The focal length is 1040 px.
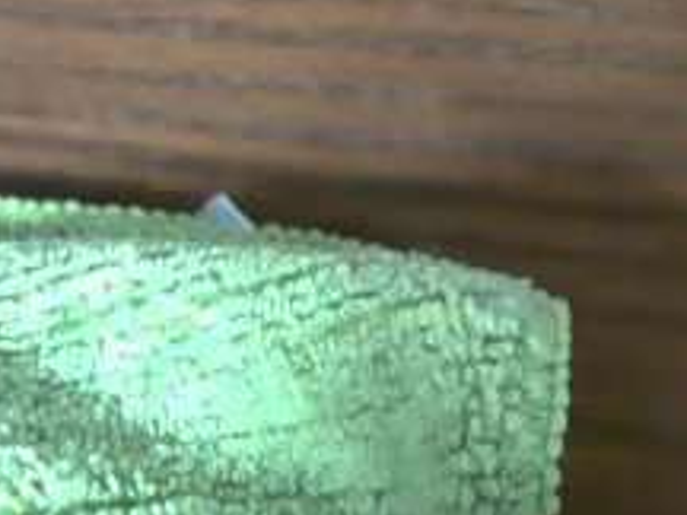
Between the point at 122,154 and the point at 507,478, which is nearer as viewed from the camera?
the point at 507,478

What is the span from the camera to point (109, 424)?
126mm

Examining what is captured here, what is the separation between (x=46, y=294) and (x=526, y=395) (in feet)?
0.201

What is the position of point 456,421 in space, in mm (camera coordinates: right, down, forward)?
(13, 19, 118)

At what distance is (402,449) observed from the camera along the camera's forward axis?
0.118 metres

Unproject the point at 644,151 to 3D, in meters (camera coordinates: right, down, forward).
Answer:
(0.040, -0.014, 0.135)

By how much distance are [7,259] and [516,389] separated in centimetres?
6.8

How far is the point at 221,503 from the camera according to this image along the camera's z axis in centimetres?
12.2

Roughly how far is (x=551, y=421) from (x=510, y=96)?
0.046 meters

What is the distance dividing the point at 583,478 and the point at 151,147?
0.244ft

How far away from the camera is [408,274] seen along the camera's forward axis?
4.93 inches

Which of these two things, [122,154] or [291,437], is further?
[122,154]

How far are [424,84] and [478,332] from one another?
1.55 inches

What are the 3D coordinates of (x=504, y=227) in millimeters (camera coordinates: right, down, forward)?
(22, -4, 136)

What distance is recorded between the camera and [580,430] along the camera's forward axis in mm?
130

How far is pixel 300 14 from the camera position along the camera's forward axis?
0.486 feet

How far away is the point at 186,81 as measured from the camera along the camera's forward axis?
0.150 meters

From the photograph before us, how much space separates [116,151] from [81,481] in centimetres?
4.9

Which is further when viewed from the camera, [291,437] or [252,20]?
[252,20]

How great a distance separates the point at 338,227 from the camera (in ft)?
0.462

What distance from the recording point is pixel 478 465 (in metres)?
0.115
